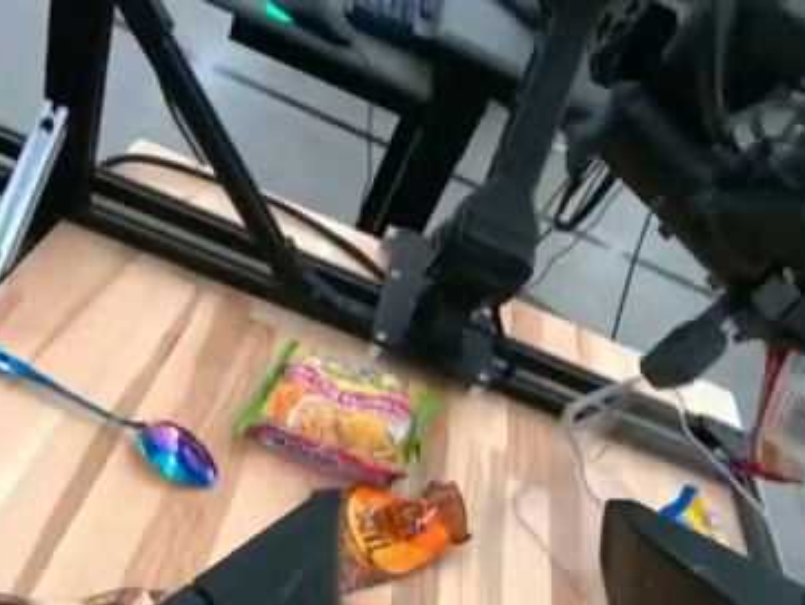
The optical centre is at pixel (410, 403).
- Locate the ramen packet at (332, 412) in 3D relative to the camera. Output x, y, z in cm, where the axes are x right, y down, z forward.
= (-6.1, 0.7, 57.0)
